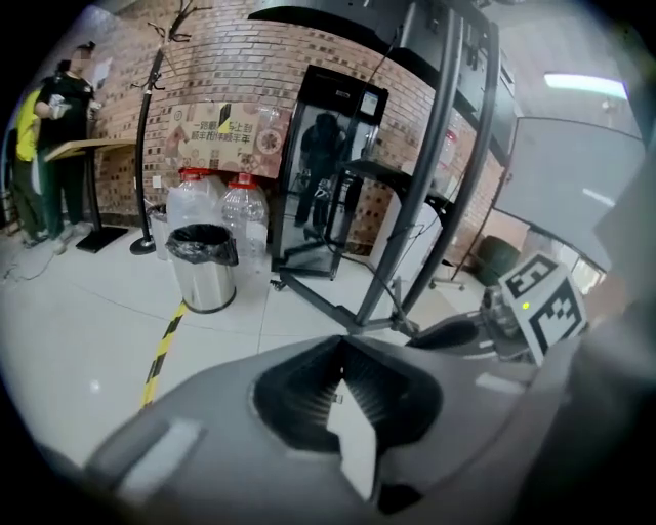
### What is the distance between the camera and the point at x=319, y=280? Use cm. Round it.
87cm.

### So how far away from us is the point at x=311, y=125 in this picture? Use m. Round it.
0.49m.

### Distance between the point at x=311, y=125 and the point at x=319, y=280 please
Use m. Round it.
0.75m.

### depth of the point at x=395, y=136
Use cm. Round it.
88cm.

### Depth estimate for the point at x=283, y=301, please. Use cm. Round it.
66cm.

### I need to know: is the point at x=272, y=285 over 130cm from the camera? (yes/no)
No.

